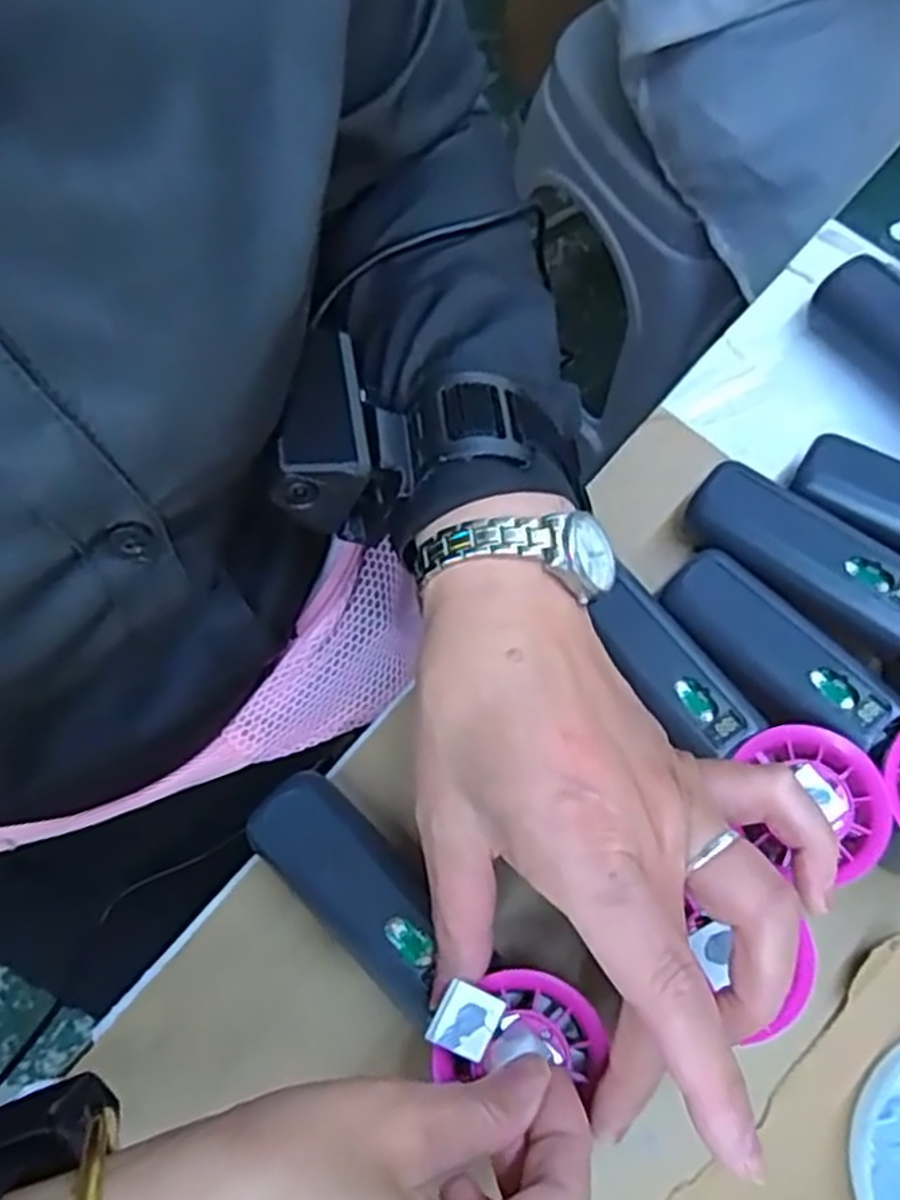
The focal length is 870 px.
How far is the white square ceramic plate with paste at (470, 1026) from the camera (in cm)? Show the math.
Endpoints: (481, 988), (450, 1054)
Physical size ≈ 2.3 cm
Size in pixels = √((481 − 450)² + (1054 − 988)²) = 73 px
Distance from the camera = focal length × physical size / size in pixels = 870 × 2.3 / 73 = 27.4 cm
